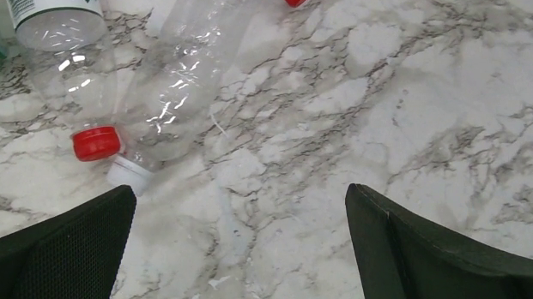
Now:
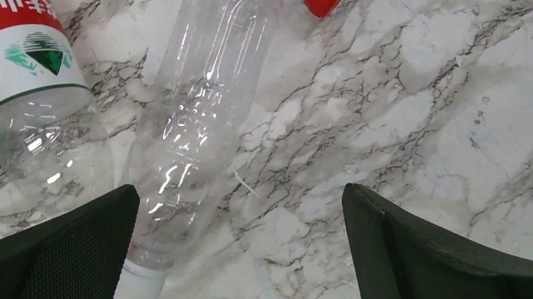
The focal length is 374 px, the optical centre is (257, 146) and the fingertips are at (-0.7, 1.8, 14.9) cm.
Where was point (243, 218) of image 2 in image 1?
[214, 153]
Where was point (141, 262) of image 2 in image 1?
[134, 159]
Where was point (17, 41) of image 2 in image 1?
out of view
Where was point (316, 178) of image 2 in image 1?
[275, 130]
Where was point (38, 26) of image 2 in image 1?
out of view
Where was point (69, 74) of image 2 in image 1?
[95, 6]
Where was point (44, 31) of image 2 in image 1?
out of view
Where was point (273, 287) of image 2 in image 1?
[232, 212]
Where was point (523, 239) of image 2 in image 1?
[425, 199]
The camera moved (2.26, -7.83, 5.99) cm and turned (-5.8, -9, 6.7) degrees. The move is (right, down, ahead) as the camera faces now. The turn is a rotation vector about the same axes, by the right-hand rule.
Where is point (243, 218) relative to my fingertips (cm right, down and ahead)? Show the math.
Same point in image 1: (214, 153)
Lens distortion: small
With the camera's turn undone = (214, 153) rotated by (5.8, 9, -6.7) degrees = (272, 117)
Disparity in y = 117 - 218 = -101 px
Pixels from centre = 117 - 146 = -29 px
Depth = (focal length × move down - pixels from centre × move ahead) / disparity = (374 × (-7.83) - (-29) × 5.99) / (-101) = (-2928.42 - (-173.71)) / (-101) = -2754.71 / (-101) = 27.3 cm
Right of the camera = (x - centre x) × depth / focal length = (243 - 257) × 27.3 / 374 = -1.0 cm
Down from the camera = (y - centre y) × depth / focal length = (218 - 146) × 27.3 / 374 = 5.3 cm
From the fingertips = (right, down, depth) - fingertips = (-1.0, 5.3, 27.3) - (-0.7, 1.8, 14.9) = (-0.3, 3.5, 12.4) cm
Between the fingers? no
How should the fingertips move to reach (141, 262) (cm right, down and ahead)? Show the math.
Same point in image 1: (134, 159)
Lens distortion: small
With the camera's turn undone = (134, 159) rotated by (5.8, 9, -6.7) degrees = (196, 132)
Disparity in y = 132 - 262 = -130 px
Pixels from centre = 132 - 146 = -14 px
Depth = (focal length × move down - pixels from centre × move ahead) / disparity = (374 × (-7.83) - (-14) × 5.99) / (-130) = (-2928.42 - (-83.86)) / (-130) = -2844.56 / (-130) = 21.9 cm
Right of the camera ≈ -6.9 cm
Down from the camera ≈ 6.9 cm
From the fingertips = (right, down, depth) - fingertips = (-6.9, 6.9, 21.9) - (-0.7, 1.8, 14.9) = (-6.2, 5.1, 7.0) cm
Between the fingers? no
